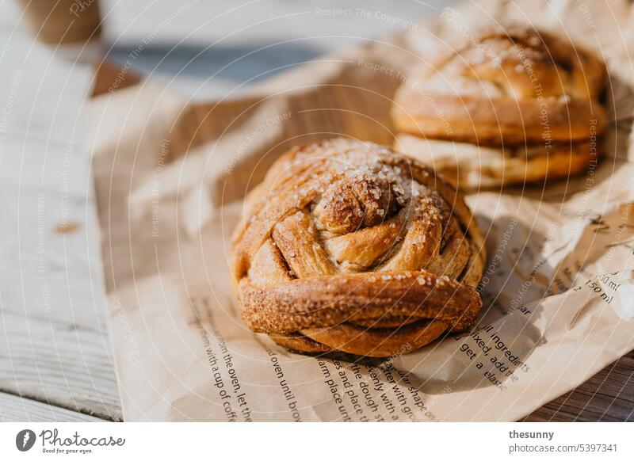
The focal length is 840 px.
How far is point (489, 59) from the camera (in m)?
0.399
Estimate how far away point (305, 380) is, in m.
0.323
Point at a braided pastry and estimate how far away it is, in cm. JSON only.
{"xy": [356, 253], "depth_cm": 31.8}
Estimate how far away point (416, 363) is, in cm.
32.1
